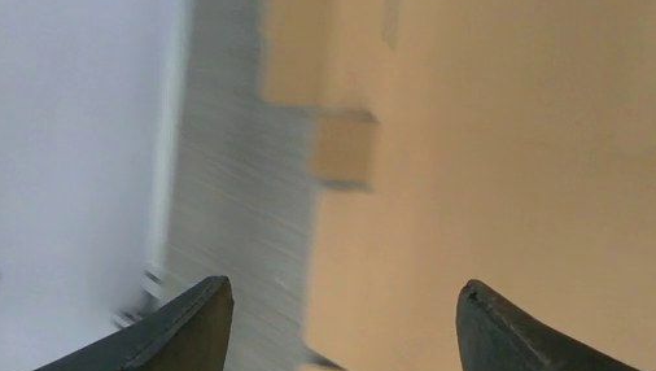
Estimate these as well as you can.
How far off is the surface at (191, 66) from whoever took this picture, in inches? 26.3 in.
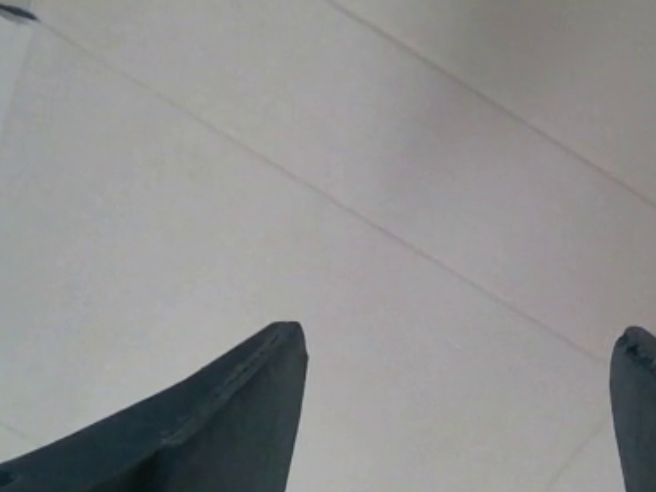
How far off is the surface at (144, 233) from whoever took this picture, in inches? 12.3 in.
